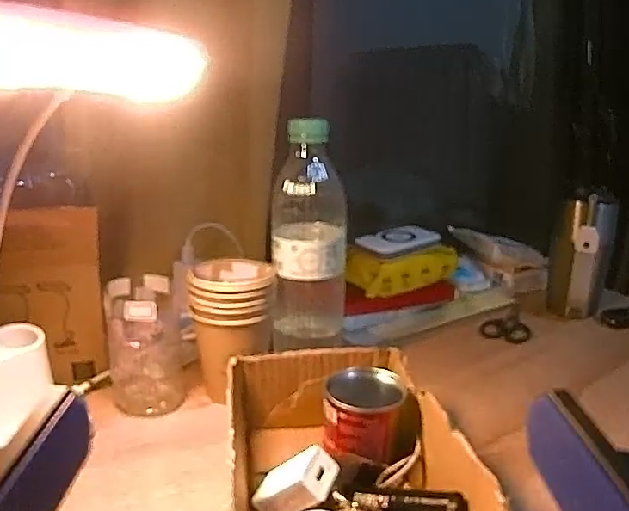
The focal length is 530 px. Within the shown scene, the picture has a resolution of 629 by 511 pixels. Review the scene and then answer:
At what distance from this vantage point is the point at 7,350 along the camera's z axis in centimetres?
34.6

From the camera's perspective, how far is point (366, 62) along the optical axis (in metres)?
0.768

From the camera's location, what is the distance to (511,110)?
1097mm

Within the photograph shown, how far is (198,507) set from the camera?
305mm

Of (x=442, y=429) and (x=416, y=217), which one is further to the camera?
(x=416, y=217)

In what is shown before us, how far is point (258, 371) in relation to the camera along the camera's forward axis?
0.382 m

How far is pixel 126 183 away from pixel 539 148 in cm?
104.0

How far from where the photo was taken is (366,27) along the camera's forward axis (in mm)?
755

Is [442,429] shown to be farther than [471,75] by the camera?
No

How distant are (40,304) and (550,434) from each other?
1.363ft

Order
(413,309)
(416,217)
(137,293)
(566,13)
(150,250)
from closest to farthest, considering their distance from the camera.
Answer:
(137,293) → (150,250) → (413,309) → (416,217) → (566,13)

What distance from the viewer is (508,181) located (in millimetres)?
1125

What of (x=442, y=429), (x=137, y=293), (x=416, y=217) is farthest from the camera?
(x=416, y=217)

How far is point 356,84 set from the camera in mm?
762

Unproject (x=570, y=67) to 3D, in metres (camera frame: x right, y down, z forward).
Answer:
(0.626, -0.454, 1.123)

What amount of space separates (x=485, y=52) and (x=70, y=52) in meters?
0.948

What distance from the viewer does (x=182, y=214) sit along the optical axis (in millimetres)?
558

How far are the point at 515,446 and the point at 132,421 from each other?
30.8cm

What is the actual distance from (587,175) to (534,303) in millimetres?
645

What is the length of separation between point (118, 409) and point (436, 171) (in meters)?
0.709

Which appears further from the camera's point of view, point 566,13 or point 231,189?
point 566,13

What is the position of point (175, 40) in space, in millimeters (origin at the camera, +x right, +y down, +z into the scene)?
(-82, -129, 290)

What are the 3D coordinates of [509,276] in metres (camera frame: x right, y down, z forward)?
(0.265, 0.029, 0.684)
